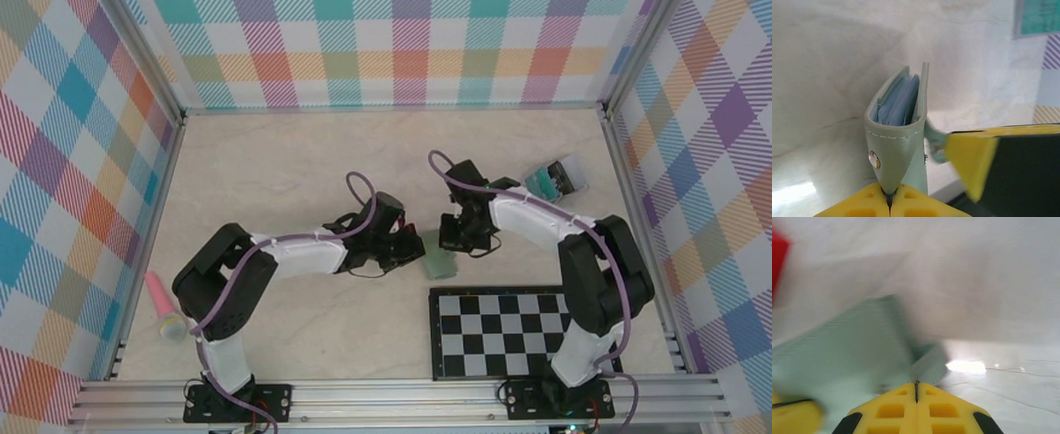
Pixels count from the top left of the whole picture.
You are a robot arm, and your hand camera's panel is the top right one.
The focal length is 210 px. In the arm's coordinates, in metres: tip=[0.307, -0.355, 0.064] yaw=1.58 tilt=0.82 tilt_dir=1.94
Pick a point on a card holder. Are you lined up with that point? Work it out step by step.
Card holder: at (899, 147)
Where the gripper would land if lowered vertically: (836, 168)
Offset right in the picture ≈ -0.009 m (as if seen from straight overhead; perspective puts the point's pixel right of the landing spot)
Offset up in the picture ≈ 0.028 m
Picture right, in the arm's axes = (cos(yaw), sin(yaw)) = (cos(1.58), sin(1.58)) = (-0.009, 1.000)
Picture up, in the arm's axes = (-sin(yaw), cos(yaw)) = (-1.000, -0.009)
Move = offset right × picture right + offset up × picture up = -0.009 × (-0.009, 1.000) + 0.028 × (-1.000, -0.009) = (-0.028, -0.009) m
Target = tip + move = (0.307, -0.355) + (-0.028, -0.009) = (0.279, -0.364) m
Length of the move = √((-0.028)² + (-0.009)²) = 0.029 m
Lined up (within 0.02 m)? 0.029 ≥ 0.02, so no
